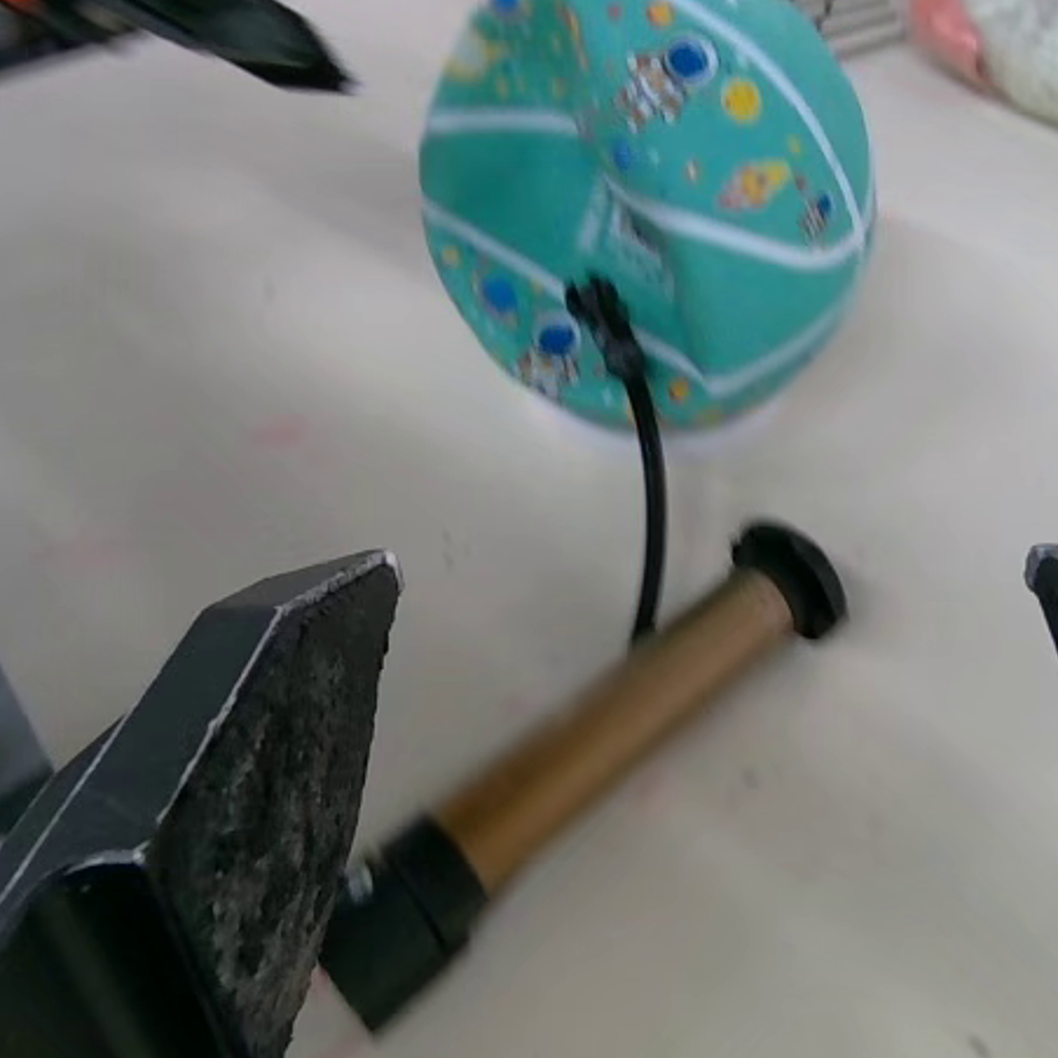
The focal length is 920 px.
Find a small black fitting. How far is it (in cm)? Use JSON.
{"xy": [771, 548], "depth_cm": 29.2}
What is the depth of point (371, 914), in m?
0.23
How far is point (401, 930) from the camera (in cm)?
22.8
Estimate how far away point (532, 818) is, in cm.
24.7
